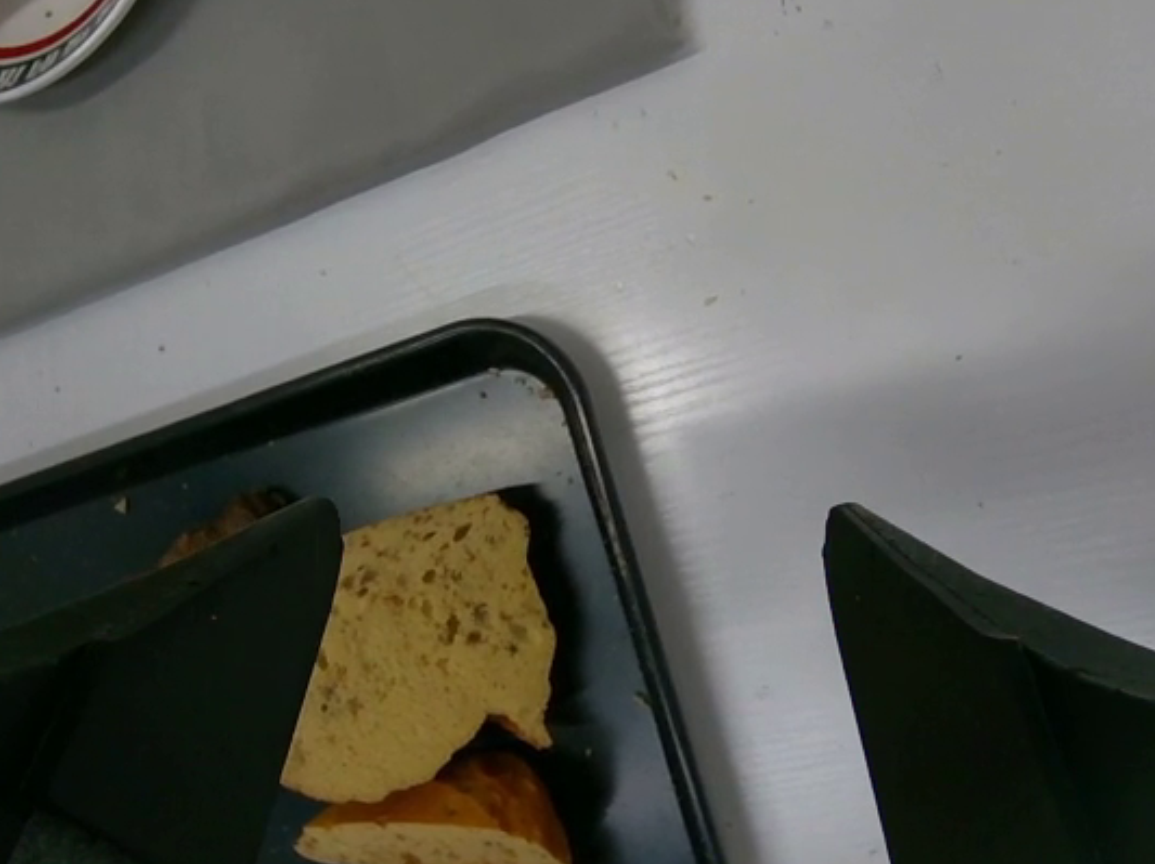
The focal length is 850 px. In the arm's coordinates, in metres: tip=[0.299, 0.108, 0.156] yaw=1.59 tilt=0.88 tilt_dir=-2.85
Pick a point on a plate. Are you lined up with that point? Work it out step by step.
Plate: at (35, 9)
Where the gripper would land if lowered vertically: (726, 458)
Offset right in the picture ≈ -0.275 m
Offset up in the picture ≈ 0.175 m
Picture right, in the arm's axes = (cos(yaw), sin(yaw)) = (cos(1.59), sin(1.59)) = (-0.019, 1.000)
Picture up, in the arm's axes = (-sin(yaw), cos(yaw)) = (-1.000, -0.019)
Move = offset right × picture right + offset up × picture up = -0.275 × (-0.019, 1.000) + 0.175 × (-1.000, -0.019) = (-0.170, -0.278) m
Goal = tip + move = (0.299, 0.108) + (-0.170, -0.278) = (0.129, -0.170) m
Length of the move = √((-0.170)² + (-0.278)²) = 0.326 m
Lined up (within 0.02 m)? 0.326 ≥ 0.02, so no
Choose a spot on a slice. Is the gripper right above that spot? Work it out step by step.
Slice: at (484, 826)
Where the gripper would land if lowered vertically: (726, 458)
Offset right in the picture ≈ -0.066 m
Offset up in the picture ≈ -0.113 m
Picture right, in the arm's axes = (cos(yaw), sin(yaw)) = (cos(1.59), sin(1.59)) = (-0.019, 1.000)
Picture up, in the arm's axes = (-sin(yaw), cos(yaw)) = (-1.000, -0.019)
Move = offset right × picture right + offset up × picture up = -0.066 × (-0.019, 1.000) + (-0.113) × (-1.000, -0.019) = (0.114, -0.064) m
Goal = tip + move = (0.299, 0.108) + (0.114, -0.064) = (0.413, 0.044) m
Length of the move = √(0.114² + (-0.064)²) = 0.131 m
Lined up (within 0.02 m)? 0.131 ≥ 0.02, so no
